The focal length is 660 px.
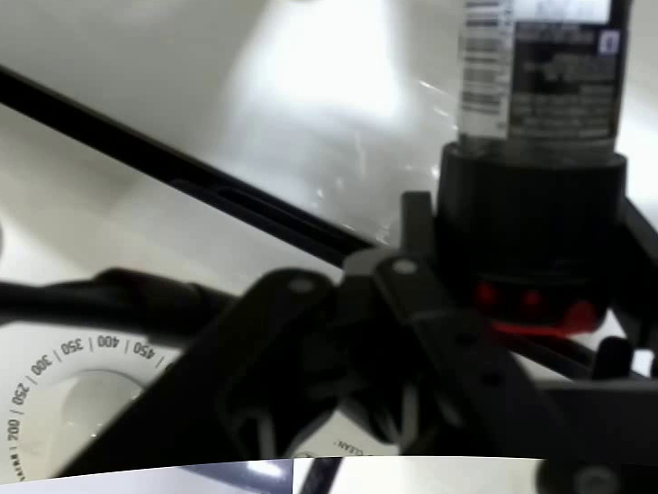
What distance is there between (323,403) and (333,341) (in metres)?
0.018

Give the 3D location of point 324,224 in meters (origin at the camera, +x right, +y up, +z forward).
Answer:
(-0.001, 0.009, 0.280)

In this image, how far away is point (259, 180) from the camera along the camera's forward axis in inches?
10.90

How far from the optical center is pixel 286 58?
262 mm

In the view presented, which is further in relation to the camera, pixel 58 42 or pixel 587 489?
pixel 58 42

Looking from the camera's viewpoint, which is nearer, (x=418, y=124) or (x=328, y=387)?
(x=328, y=387)

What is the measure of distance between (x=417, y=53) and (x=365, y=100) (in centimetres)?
2.7

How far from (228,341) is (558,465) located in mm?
58

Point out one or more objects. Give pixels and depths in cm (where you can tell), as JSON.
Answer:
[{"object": "black cap", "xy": [532, 198], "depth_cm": 14.0}, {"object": "spice bottle", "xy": [548, 54]}]

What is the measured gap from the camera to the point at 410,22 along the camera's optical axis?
25.2cm

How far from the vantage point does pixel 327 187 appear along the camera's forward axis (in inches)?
10.84

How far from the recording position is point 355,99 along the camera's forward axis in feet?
0.864

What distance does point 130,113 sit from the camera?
0.900 ft

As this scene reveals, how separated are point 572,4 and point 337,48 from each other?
5.40 inches

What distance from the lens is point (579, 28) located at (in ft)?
0.438

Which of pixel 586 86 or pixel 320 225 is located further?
pixel 320 225

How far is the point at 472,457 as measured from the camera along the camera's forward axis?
0.269 ft

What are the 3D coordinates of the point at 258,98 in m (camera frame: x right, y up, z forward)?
(-0.027, 0.059, 0.267)
